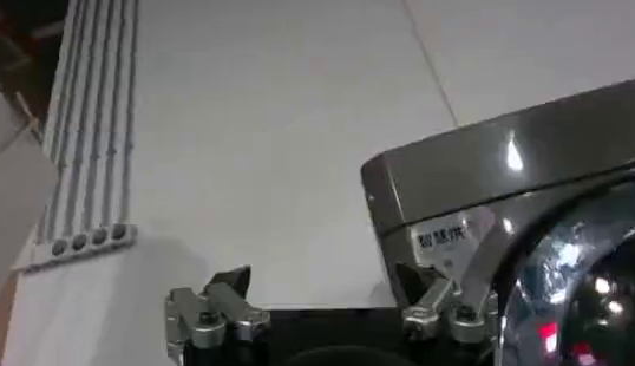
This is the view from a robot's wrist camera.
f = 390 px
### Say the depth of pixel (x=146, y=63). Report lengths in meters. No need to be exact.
About 2.2 m

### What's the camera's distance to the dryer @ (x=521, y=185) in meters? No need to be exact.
About 0.6 m

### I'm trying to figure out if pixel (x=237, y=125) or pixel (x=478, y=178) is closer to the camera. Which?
Pixel (x=478, y=178)

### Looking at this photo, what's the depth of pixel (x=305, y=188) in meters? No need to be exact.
About 1.6 m

